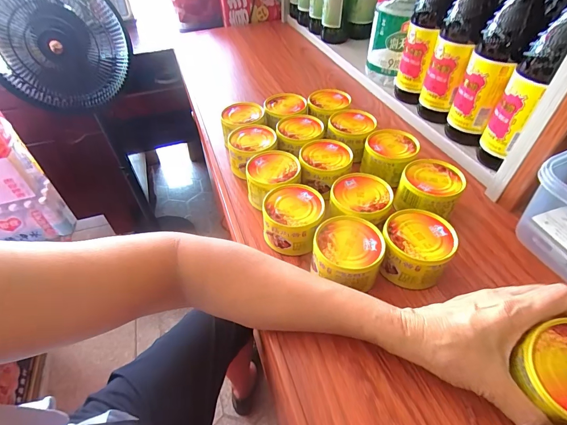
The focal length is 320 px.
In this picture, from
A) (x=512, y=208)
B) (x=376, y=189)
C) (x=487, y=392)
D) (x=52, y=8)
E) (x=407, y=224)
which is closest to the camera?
(x=487, y=392)

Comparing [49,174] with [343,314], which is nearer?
[343,314]

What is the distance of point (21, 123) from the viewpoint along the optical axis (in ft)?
3.74

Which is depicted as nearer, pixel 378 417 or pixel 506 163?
pixel 378 417

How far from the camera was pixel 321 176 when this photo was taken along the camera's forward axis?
1.361 ft

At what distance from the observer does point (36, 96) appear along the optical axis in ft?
2.73

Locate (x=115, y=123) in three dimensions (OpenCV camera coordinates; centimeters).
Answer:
(-61.0, -32.4, 114.4)

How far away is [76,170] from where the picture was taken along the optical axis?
1270mm

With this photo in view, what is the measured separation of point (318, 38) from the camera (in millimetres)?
890

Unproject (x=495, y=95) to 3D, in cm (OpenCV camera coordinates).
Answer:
(27.8, -15.3, 43.9)

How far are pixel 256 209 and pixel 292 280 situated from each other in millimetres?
166

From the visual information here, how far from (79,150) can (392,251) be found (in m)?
1.30

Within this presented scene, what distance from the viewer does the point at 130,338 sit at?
1.18 m

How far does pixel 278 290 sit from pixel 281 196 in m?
0.13

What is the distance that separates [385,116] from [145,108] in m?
0.90

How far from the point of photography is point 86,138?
46.78 inches

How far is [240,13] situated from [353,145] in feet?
3.08

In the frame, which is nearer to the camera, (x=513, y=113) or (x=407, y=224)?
(x=407, y=224)

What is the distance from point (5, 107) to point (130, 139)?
422 mm

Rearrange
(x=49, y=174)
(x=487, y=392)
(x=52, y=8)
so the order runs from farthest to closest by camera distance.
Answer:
(x=49, y=174), (x=52, y=8), (x=487, y=392)

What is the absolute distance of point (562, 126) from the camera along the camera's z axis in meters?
0.35

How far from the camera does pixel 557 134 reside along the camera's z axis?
355 mm

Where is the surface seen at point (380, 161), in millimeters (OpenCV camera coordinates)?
(130, -69, 439)
